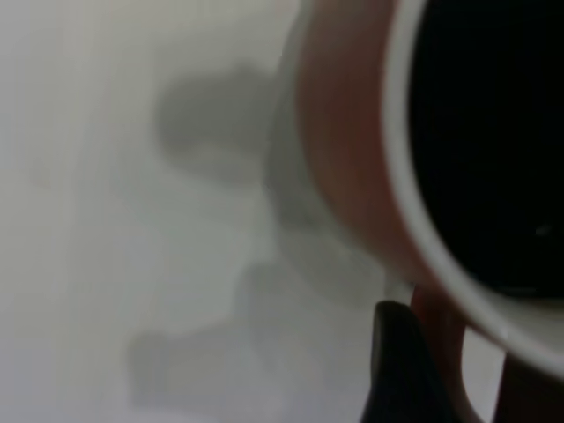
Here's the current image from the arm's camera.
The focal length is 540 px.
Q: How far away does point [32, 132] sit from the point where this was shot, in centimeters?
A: 16.4
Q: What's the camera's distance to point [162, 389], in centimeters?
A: 18.0
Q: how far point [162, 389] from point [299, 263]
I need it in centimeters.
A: 6.2
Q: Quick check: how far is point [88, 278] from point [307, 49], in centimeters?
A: 9.9
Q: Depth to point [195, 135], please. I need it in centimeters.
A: 16.4
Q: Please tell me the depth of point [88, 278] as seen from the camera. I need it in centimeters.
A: 17.3
